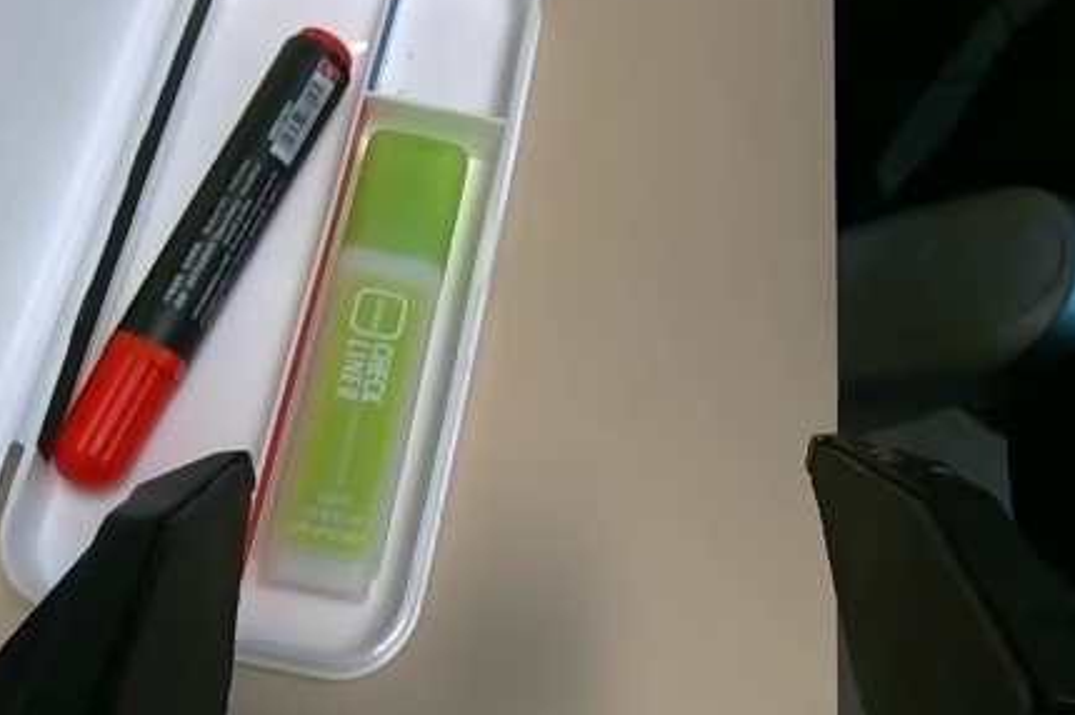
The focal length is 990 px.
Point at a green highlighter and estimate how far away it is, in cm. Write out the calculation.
Position in the image: (348, 428)
Opposite edges: (313, 352), (420, 376)
Size in the image = √((420 − 313)² + (376 − 352)²) = 110 px
Real size ≈ 2.5 cm
Depth = focal length × real size / size in the image = 990 × 2.5 / 110 = 22.5 cm
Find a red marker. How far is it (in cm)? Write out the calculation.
Position in the image: (143, 363)
Opposite edges: (171, 240), (234, 276)
Size in the image = √((234 − 171)² + (276 − 240)²) = 73 px
Real size ≈ 1.6 cm
Depth = focal length × real size / size in the image = 990 × 1.6 / 73 = 21.7 cm
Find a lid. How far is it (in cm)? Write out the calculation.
Position in the image: (411, 183)
Opposite edges: (358, 184), (458, 207)
Size in the image = √((458 − 358)² + (207 − 184)²) = 103 px
Real size ≈ 2.5 cm
Depth = focal length × real size / size in the image = 990 × 2.5 / 103 = 24.0 cm
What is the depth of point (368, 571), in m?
0.212
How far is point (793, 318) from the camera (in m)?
0.254
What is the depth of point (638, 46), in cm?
28.0
